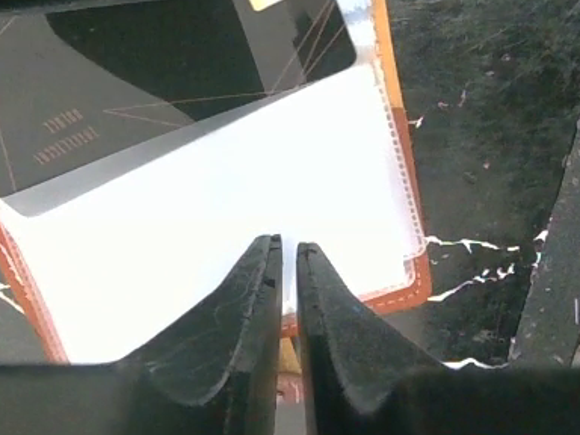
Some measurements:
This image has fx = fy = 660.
Along the viewing direction, how far away is the surface at (49, 397)?
1.3 inches.

What is the depth value of the surface at (144, 186)?
5.8 inches.

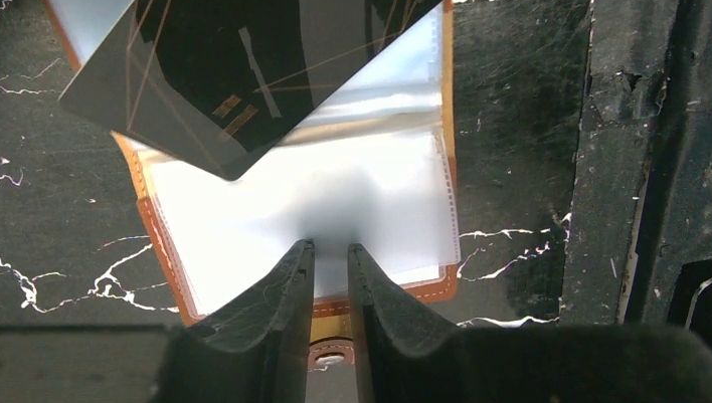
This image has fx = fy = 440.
Along the viewing direction, how far away is the surface at (36, 58)?
4.9 inches.

What is the depth value of the surface at (353, 196)?
5.7 inches.

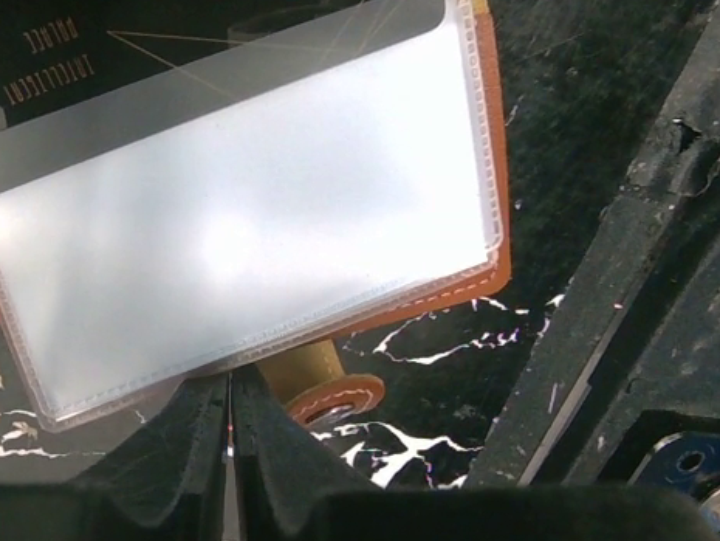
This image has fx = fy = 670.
Along the viewing direction, how far away is the surface at (99, 454)?
5.9 inches.

What is the depth value of the surface at (538, 239)?
6.2 inches.

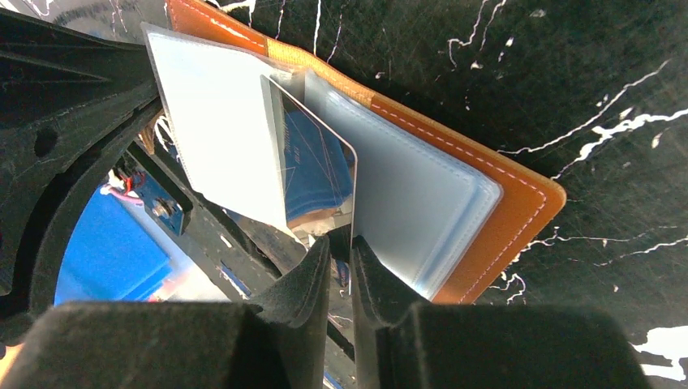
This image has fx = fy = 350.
Along the viewing direction, how far away is the surface at (667, 113)?
2.8 inches.

What is the depth value of the surface at (470, 269)?
4.8 inches.

